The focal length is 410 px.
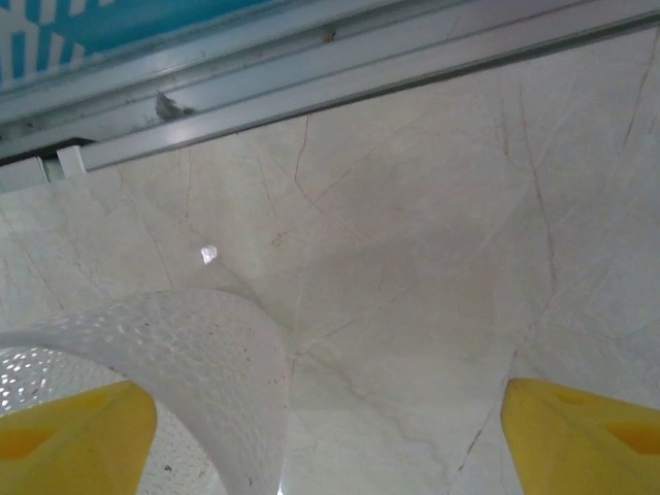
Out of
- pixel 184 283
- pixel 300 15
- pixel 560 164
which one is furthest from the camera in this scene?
pixel 300 15

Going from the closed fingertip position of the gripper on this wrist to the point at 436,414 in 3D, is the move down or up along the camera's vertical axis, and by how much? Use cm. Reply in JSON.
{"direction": "down", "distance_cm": 2.3}

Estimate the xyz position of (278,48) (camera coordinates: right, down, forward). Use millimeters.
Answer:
(-19, -85, 170)

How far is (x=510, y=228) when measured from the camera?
129 mm

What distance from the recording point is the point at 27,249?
15.1 centimetres

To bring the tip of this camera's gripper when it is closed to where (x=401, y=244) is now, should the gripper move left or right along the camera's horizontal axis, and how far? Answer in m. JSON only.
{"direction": "right", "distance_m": 0.025}

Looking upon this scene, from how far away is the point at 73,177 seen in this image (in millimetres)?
145

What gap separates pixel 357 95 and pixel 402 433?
11.8 centimetres

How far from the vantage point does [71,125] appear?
0.190 metres

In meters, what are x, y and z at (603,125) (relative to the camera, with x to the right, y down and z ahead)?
(0.085, -0.037, 0.121)

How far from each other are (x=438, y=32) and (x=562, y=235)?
91mm

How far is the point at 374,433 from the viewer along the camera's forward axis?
145 millimetres

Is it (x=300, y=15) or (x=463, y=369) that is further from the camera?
(x=300, y=15)

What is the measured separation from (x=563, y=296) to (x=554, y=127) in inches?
2.11

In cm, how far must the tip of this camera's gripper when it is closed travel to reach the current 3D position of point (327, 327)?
4.9

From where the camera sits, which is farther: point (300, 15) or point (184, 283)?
point (300, 15)

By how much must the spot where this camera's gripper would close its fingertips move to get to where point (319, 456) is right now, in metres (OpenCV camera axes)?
(-0.003, 0.041, 0.056)

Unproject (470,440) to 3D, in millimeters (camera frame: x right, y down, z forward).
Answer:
(51, 67, 141)

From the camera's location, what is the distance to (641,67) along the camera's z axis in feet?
0.387

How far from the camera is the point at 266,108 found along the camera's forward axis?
5.65 inches

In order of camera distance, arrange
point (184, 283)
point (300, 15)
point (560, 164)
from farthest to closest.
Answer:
point (300, 15), point (184, 283), point (560, 164)

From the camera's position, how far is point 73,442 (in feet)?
0.213

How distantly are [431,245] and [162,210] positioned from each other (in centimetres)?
9.4

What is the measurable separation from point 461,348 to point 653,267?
2.52 inches

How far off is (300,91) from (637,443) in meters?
0.130

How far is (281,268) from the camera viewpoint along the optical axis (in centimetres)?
14.0
